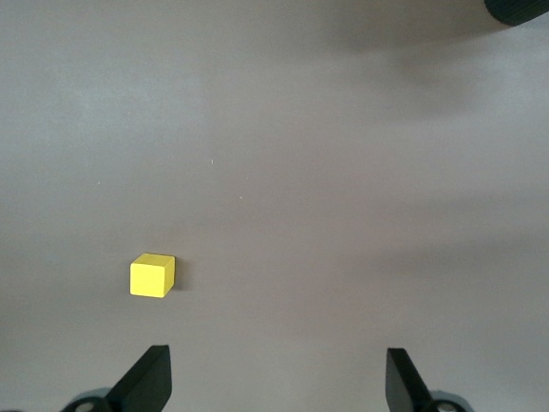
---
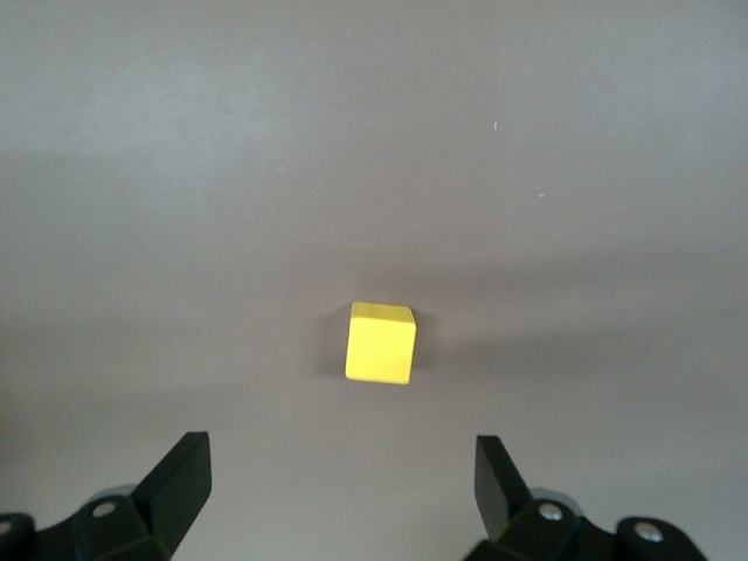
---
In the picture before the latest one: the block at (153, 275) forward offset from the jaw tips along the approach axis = 37cm.
